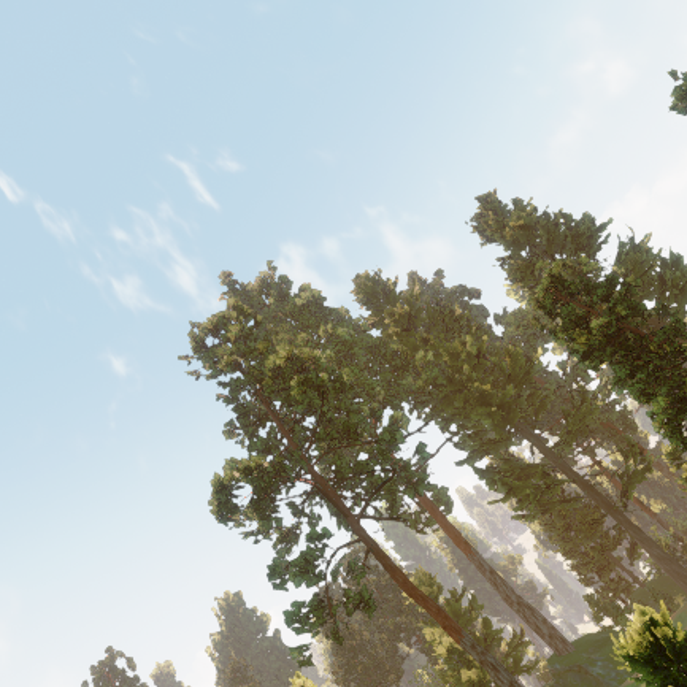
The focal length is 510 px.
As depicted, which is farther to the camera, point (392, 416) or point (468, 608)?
point (468, 608)

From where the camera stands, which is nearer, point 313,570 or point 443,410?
point 313,570

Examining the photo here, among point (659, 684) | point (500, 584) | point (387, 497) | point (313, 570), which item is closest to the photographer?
point (659, 684)

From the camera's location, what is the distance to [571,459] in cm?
6915

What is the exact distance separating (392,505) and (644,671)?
32353mm

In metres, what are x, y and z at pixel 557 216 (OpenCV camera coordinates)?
(20.58, -11.72, 52.36)

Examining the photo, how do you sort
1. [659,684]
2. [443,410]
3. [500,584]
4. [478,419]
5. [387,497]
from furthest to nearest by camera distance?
[443,410] > [478,419] > [500,584] > [387,497] > [659,684]

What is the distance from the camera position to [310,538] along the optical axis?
34.8 meters

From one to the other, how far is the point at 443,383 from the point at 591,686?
2912 centimetres

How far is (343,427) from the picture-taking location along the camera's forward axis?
40.6 meters

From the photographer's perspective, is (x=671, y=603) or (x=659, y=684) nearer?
(x=659, y=684)

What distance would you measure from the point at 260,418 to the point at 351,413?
963cm

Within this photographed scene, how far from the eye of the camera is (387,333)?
2480 inches

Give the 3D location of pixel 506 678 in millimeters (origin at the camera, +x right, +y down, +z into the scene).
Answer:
(10063, 20739, 29547)

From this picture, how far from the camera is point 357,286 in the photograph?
68.7m

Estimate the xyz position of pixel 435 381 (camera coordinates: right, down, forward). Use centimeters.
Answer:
(973, 452, 5475)

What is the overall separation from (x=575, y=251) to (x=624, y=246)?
414 centimetres

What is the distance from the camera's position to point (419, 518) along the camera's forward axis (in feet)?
188

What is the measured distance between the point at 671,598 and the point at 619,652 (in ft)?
147

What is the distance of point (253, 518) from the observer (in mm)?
38299

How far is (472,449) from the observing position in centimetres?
5392

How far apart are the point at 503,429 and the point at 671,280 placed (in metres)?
19.5

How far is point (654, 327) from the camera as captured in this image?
48.1 meters
